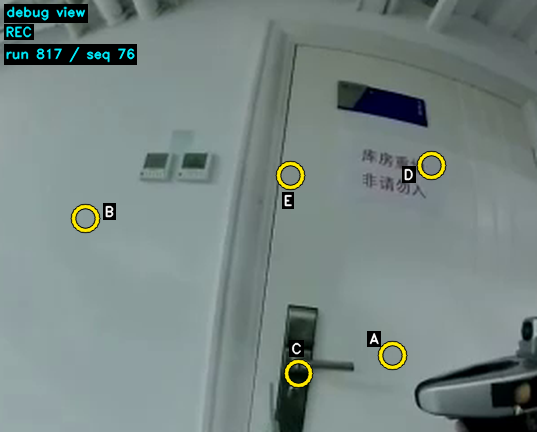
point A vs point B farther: Point B
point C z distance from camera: 54cm
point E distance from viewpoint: 75cm
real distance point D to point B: 102cm
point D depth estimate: 77cm
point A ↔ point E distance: 53cm
